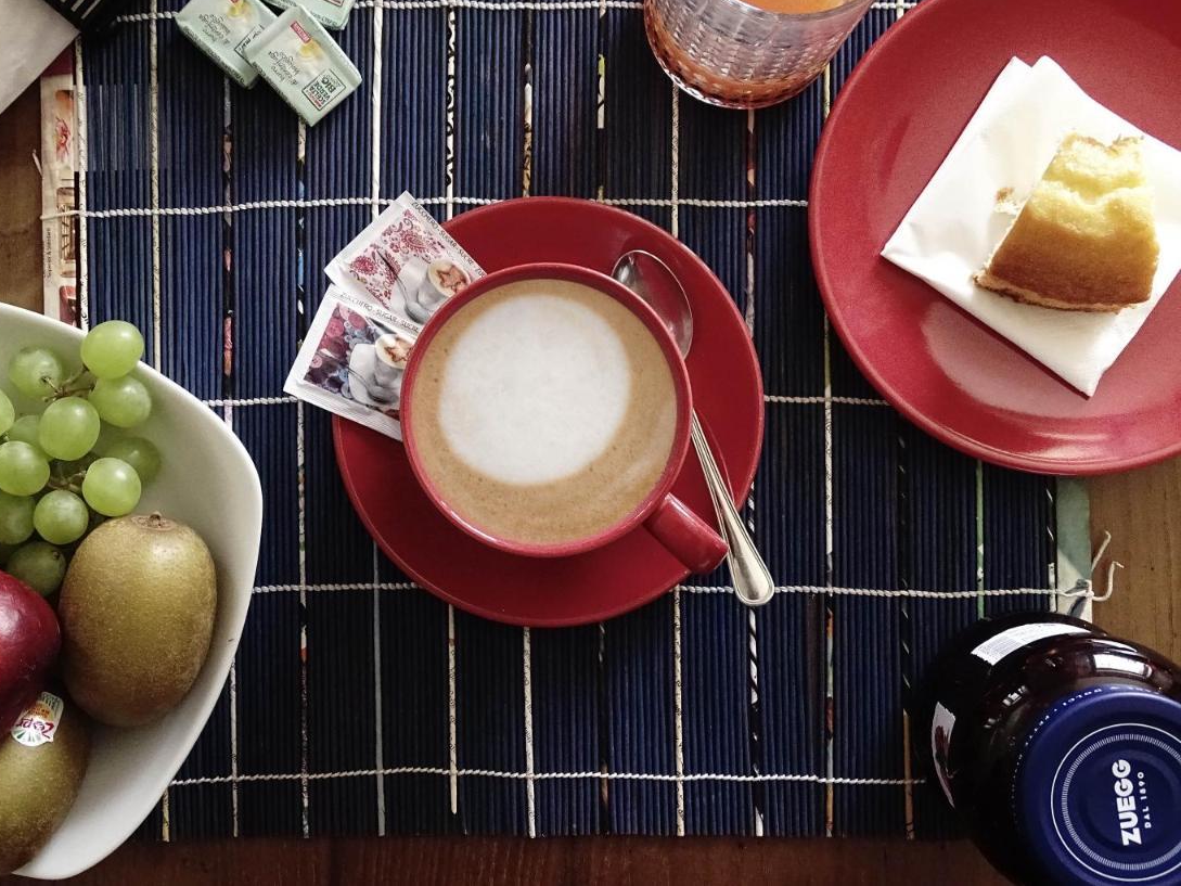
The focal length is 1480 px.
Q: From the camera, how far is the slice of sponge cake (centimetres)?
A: That's 51.8 cm.
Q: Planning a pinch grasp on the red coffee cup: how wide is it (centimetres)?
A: I'd estimate 9.1 cm.
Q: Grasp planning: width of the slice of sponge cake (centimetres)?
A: Around 6.9 cm, I'd say.
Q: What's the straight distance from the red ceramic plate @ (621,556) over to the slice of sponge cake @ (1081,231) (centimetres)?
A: Straight line: 19.7 cm.
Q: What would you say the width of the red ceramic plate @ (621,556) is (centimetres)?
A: About 15.0 cm across.
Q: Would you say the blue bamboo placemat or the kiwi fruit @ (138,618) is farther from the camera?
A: The farther one is the blue bamboo placemat.
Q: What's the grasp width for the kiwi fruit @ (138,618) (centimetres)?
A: 4.9 cm
